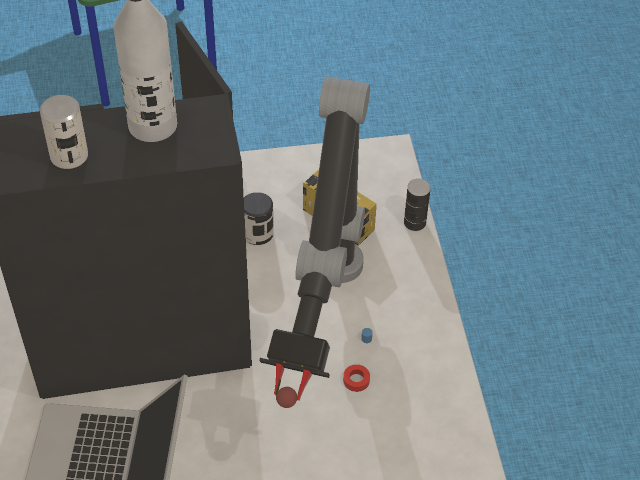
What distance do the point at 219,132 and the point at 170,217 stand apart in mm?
179

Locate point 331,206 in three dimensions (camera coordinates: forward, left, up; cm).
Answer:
(235.1, -2.2, 6.4)

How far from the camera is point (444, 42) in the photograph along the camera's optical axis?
4.390m

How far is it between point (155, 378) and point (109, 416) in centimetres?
12.8

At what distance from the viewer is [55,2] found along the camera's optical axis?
449.4 cm

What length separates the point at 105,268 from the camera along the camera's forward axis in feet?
7.622

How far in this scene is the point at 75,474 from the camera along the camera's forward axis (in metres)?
2.493

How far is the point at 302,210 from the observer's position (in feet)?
9.704

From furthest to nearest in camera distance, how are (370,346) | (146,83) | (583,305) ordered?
(583,305)
(370,346)
(146,83)

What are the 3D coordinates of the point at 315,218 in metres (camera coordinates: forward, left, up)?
(2.363, 0.009, 0.041)

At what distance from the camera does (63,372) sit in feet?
8.389

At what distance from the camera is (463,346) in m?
2.718

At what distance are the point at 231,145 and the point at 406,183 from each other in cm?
89.7

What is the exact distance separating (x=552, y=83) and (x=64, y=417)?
2.336m

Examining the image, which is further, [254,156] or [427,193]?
[254,156]

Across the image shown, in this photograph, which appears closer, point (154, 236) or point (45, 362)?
point (154, 236)

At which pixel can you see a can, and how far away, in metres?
(417,204), 2.843 metres

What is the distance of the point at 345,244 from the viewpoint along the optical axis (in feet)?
9.007
